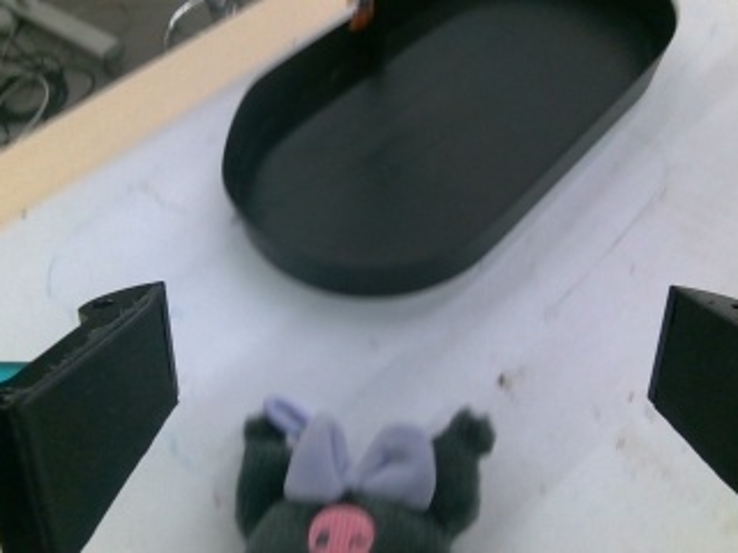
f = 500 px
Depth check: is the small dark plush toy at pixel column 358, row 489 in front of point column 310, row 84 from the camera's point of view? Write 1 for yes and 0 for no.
1
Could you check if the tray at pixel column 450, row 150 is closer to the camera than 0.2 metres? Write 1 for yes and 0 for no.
0
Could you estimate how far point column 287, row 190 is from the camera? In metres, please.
0.268 metres
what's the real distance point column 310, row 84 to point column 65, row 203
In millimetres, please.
155 millimetres
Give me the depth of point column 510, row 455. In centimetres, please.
19.6 centimetres
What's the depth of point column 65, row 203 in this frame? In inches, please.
10.7 inches
